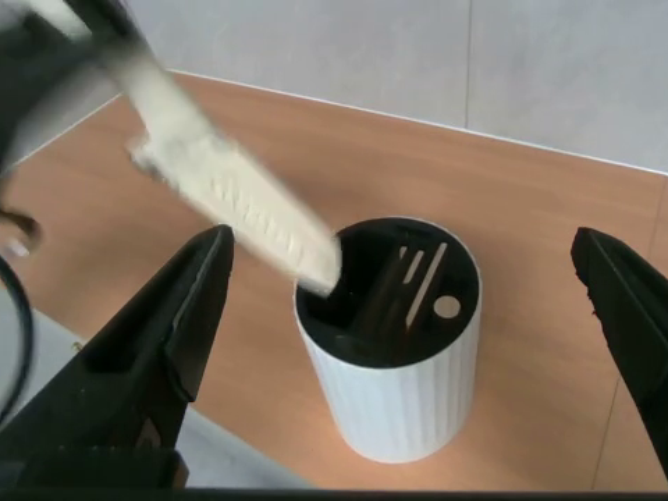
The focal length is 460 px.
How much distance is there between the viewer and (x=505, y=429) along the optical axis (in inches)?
18.11

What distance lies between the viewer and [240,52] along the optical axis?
3.078ft

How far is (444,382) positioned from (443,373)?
16mm

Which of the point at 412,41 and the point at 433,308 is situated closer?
the point at 433,308

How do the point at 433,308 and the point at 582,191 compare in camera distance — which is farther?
the point at 582,191

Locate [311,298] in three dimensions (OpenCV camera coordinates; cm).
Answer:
(-1.8, 3.8, 36.5)

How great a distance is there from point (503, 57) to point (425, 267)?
427 mm

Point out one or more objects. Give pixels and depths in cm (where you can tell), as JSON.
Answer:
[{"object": "holder", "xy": [395, 376], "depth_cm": 32.7}, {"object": "knife blade", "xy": [242, 209]}]

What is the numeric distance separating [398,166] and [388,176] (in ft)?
0.089

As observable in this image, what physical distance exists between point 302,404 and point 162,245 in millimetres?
387

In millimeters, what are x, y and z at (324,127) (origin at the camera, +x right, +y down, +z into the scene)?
(-16, -234, 870)

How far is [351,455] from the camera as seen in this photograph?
477 mm

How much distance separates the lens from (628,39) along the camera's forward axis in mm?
521

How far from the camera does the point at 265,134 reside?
0.908 m

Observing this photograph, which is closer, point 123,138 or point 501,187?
point 501,187

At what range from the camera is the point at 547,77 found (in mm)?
609

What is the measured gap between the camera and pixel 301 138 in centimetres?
87.5

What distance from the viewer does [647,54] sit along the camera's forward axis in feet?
1.705
